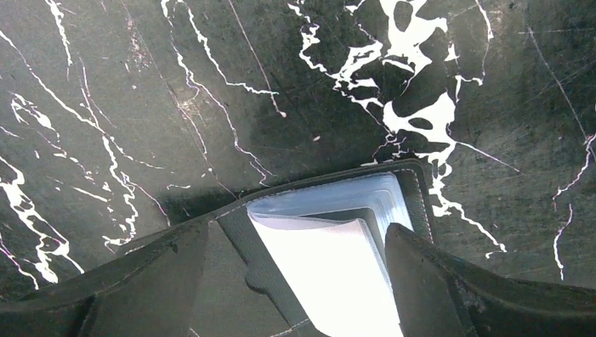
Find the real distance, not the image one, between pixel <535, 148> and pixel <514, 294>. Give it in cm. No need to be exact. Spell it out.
ten centimetres
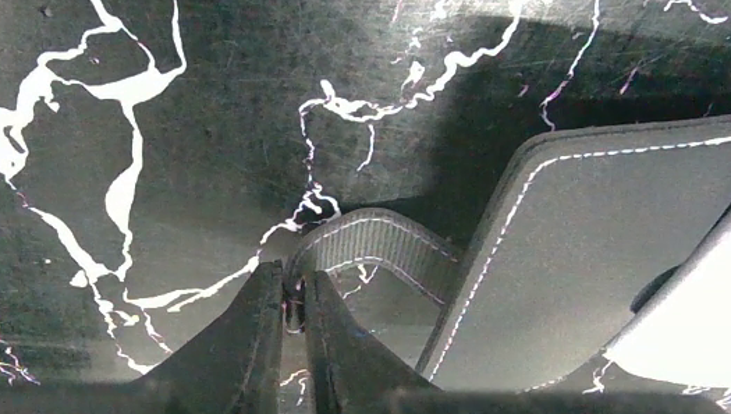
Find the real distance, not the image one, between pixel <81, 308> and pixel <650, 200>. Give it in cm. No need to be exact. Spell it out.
fifteen centimetres
